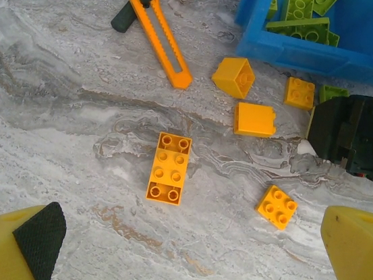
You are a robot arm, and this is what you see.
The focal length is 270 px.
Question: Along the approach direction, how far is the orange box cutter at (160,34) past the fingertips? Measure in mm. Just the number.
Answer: 237

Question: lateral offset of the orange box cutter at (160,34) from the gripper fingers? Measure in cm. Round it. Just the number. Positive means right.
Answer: -3

